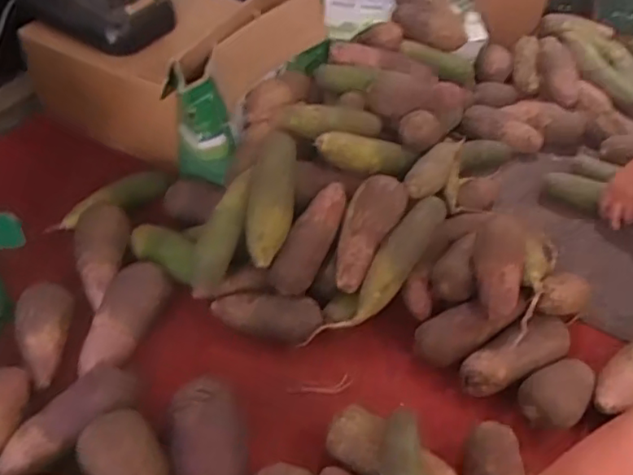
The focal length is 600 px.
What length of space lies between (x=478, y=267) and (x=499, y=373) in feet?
0.478

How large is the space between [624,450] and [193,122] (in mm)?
700

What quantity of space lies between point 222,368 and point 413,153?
45.9 centimetres

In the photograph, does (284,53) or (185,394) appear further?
(284,53)

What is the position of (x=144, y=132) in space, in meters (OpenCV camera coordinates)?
(-0.316, -0.192, 1.109)

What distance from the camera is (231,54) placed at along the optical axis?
114.7 cm

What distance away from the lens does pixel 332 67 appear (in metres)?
1.025

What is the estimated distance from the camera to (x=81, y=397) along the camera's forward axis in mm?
710

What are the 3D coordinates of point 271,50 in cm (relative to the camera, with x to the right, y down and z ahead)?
(-8.8, -36.6, 117.5)

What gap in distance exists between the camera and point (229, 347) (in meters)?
0.830

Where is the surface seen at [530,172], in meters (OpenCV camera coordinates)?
(0.422, -0.129, 1.192)

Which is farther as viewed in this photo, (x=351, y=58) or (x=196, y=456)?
(x=351, y=58)

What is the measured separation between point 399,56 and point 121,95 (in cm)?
51.6

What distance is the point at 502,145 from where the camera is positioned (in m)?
1.194

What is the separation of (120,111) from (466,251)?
653 millimetres

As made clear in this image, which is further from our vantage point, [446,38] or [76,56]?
[446,38]

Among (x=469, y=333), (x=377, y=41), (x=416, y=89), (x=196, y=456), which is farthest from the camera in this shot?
(x=377, y=41)

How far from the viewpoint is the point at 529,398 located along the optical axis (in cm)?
78.2

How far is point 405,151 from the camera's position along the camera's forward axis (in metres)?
0.981

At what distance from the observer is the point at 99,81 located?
1038 millimetres

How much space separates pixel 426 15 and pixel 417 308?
69.7 centimetres

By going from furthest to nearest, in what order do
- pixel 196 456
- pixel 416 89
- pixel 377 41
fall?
pixel 377 41 → pixel 416 89 → pixel 196 456

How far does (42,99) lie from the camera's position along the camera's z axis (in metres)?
1.096
